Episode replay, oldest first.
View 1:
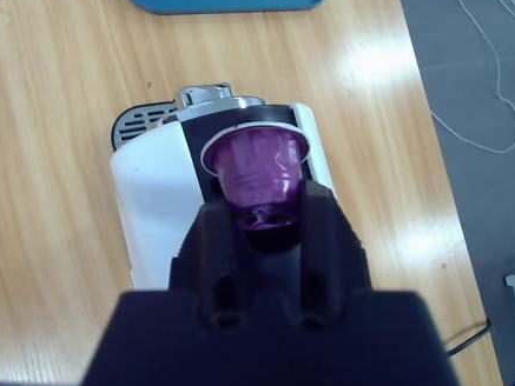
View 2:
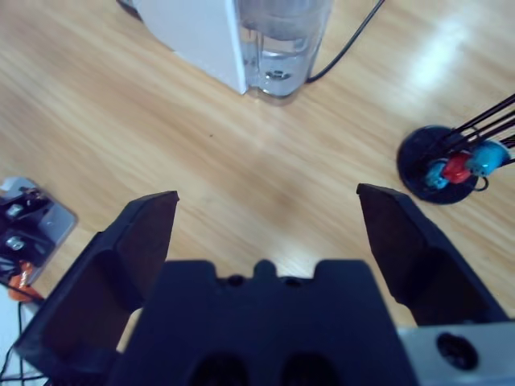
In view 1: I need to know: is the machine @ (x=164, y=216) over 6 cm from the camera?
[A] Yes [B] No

[A] Yes

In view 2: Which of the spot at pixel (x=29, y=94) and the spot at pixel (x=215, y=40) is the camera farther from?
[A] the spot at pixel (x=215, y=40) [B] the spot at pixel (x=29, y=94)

[B] the spot at pixel (x=29, y=94)

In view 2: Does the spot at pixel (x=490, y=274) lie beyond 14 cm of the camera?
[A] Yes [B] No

[A] Yes

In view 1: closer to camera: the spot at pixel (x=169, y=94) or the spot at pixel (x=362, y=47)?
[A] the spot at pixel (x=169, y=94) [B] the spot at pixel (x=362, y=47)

[A] the spot at pixel (x=169, y=94)

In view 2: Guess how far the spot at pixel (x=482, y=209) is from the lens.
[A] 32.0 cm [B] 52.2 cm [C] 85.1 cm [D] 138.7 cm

[A] 32.0 cm

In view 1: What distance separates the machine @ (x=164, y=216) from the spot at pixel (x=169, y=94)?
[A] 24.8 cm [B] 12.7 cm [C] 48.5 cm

[A] 24.8 cm

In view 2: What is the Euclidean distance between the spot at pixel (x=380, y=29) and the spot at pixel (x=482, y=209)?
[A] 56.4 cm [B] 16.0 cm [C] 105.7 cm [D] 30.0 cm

[D] 30.0 cm

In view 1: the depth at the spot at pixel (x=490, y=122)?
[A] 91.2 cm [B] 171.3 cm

[B] 171.3 cm

